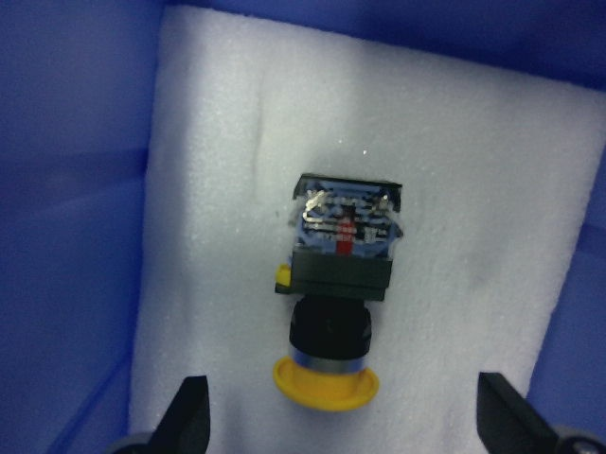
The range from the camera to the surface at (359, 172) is 6.6 inches.
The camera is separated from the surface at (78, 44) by 4.2 inches.
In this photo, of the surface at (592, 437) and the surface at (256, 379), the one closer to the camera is the surface at (592, 437).
